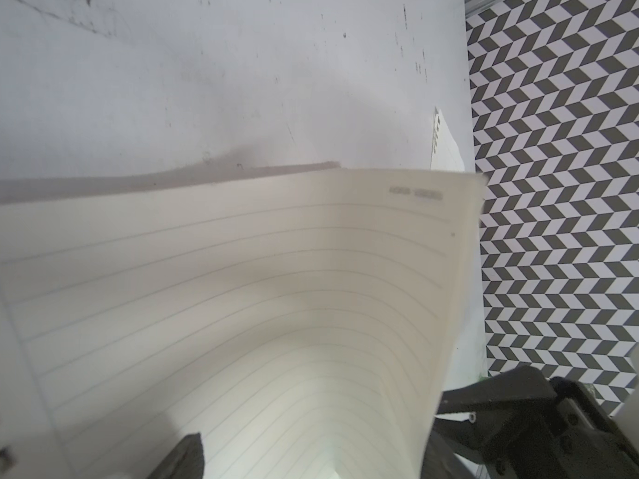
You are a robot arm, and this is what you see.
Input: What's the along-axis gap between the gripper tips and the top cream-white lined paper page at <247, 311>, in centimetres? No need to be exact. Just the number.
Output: 4
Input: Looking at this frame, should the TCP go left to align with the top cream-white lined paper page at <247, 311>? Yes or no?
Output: yes
